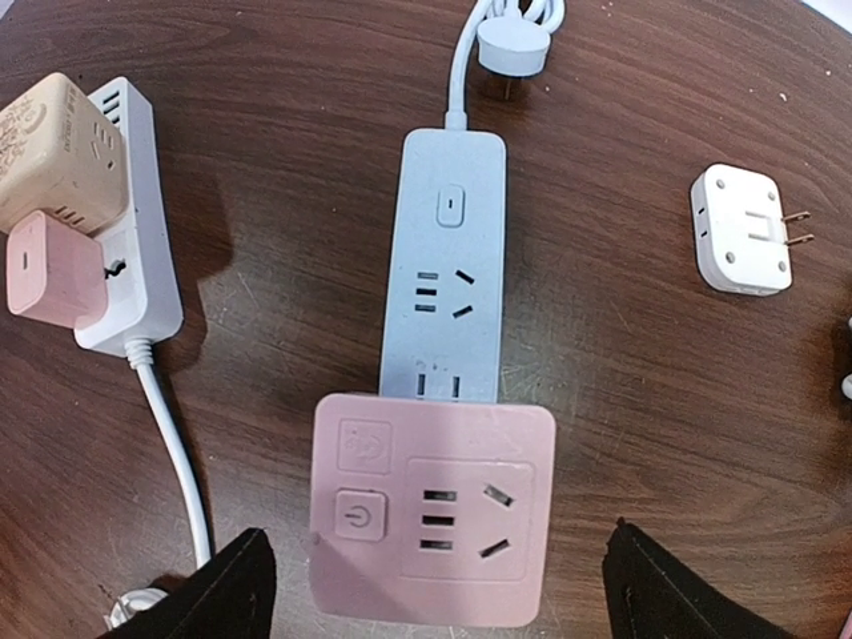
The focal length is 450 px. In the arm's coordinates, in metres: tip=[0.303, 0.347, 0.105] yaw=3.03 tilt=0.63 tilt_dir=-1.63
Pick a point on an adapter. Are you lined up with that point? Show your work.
Adapter: pixel (430, 491)
Spot straight below the gripper: (441, 550)
Error right in the image ≈ -0.003 m
Error up in the image ≈ 0.015 m
Image right, in the arm's axes = (cos(yaw), sin(yaw)) = (cos(3.03), sin(3.03)) = (-0.994, 0.111)
Image up, in the arm's axes = (-sin(yaw), cos(yaw)) = (-0.111, -0.994)
Move = error right × image right + error up × image up = -0.003 × (-0.994, 0.111) + 0.015 × (-0.111, -0.994) = (0.001, -0.015) m
Goal = tip + move = (0.303, 0.347) + (0.001, -0.015) = (0.304, 0.332) m
Length of the move = √(0.001² + (-0.015)²) = 0.015 m
Lined up (within 0.02 m)? 0.015 < 0.02, so yes
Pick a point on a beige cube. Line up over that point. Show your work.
Beige cube: pixel (63, 165)
Spot straight below the gripper: (441, 550)
Error right in the image ≈ -0.147 m
Error up in the image ≈ 0.122 m
Image right, in the arm's axes = (cos(yaw), sin(yaw)) = (cos(3.03), sin(3.03)) = (-0.994, 0.111)
Image up, in the arm's axes = (-sin(yaw), cos(yaw)) = (-0.111, -0.994)
Move = error right × image right + error up × image up = -0.147 × (-0.994, 0.111) + 0.122 × (-0.111, -0.994) = (0.133, -0.138) m
Goal = tip + move = (0.303, 0.347) + (0.133, -0.138) = (0.436, 0.209) m
Length of the move = √(0.133² + (-0.138)²) = 0.192 m
Lined up to begin with (within 0.02 m)? 0.192 ≥ 0.02, so no
